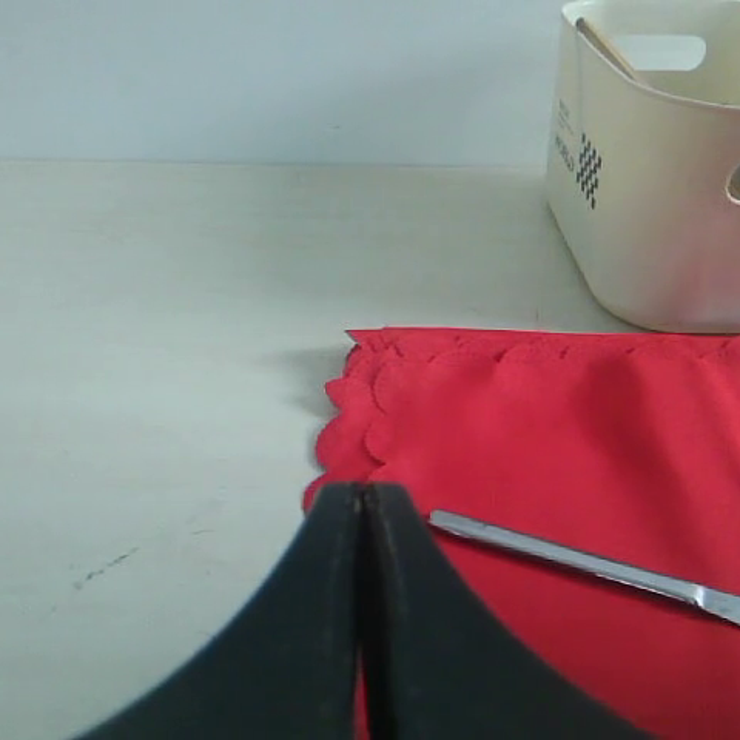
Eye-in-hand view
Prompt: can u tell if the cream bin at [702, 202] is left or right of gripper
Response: Right.

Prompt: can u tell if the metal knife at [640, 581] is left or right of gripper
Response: Right.

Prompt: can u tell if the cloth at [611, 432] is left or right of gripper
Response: Right.

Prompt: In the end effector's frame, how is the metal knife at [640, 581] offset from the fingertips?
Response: 11.0 cm right, 12.8 cm down, 15.1 cm forward.

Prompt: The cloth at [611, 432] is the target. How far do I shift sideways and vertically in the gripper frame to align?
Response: 12.0 cm right, 10.2 cm down.

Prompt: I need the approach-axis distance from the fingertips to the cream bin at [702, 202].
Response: 28.1 cm.

